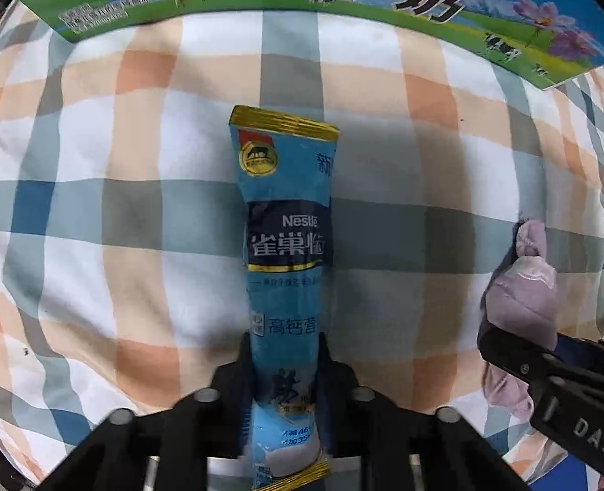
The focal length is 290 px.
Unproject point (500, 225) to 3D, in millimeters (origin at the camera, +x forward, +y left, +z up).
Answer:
(129, -110, 13)

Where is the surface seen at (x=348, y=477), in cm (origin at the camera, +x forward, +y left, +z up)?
(11.9, -2.9, -12.9)

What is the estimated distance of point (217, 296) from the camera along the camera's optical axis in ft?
0.368

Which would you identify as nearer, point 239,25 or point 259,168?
point 259,168

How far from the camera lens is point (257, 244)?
0.287 ft

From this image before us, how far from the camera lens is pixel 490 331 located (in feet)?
0.385

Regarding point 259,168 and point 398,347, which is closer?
point 259,168

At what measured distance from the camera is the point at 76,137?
10.4 cm

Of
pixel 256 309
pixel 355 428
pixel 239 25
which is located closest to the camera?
pixel 355 428

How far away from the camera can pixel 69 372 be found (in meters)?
0.100

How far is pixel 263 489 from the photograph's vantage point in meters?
0.096

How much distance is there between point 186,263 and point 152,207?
0.029 metres

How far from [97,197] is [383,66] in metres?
0.153

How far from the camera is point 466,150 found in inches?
4.95

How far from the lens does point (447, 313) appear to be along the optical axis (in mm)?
126

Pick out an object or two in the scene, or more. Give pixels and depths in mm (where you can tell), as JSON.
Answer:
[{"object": "checked cloth", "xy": [140, 211], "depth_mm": 108}, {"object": "blue milk-powder sachet", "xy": [286, 239], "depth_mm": 87}, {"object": "milk carton", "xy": [326, 2]}]

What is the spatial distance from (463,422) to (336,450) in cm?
3.9

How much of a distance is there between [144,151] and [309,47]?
9.3 cm
